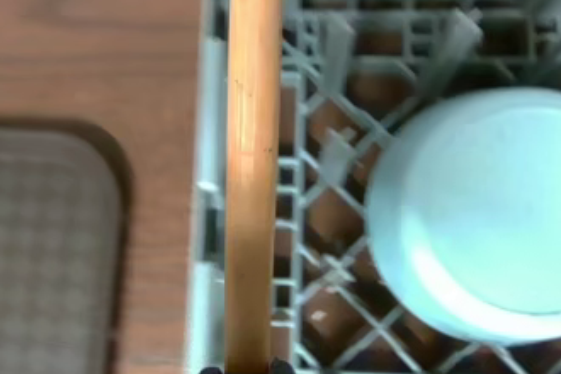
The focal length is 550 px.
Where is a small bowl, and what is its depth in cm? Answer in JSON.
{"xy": [515, 201], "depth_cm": 21.2}
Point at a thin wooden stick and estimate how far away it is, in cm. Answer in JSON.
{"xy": [255, 189], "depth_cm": 8.7}
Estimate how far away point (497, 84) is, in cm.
30.7
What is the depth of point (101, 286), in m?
0.320
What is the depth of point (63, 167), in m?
0.333
